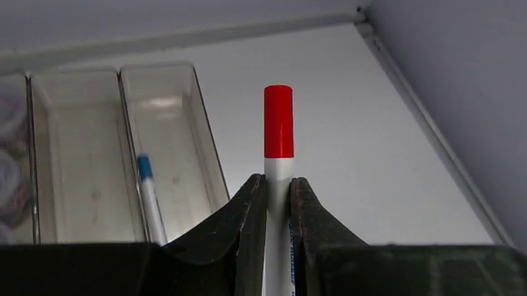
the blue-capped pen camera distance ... 36.3 centimetres
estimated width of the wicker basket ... no wicker basket in this image
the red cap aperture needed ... 1.2 centimetres
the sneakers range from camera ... can't see any sneakers
